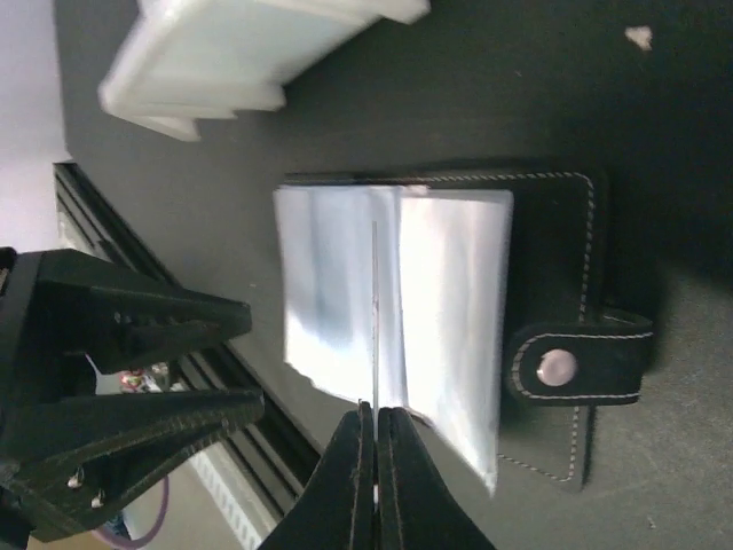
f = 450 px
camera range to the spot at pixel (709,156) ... 10.8 cm.
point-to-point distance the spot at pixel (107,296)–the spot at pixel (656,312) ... 18.8 cm.
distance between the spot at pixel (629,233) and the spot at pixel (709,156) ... 2.5 cm.
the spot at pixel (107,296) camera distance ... 17.3 cm.
